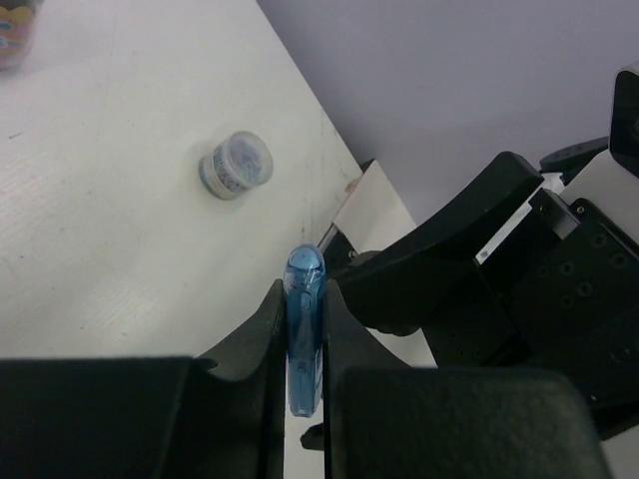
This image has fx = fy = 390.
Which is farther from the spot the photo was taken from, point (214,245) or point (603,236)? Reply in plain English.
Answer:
point (214,245)
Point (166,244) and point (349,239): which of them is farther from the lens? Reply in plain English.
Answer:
Probably point (349,239).
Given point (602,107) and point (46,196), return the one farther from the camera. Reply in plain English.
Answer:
Point (602,107), it's more distant.
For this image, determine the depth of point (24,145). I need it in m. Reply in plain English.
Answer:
It's about 0.295 metres away.
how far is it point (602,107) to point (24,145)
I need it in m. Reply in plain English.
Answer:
Looks like 0.647 metres.
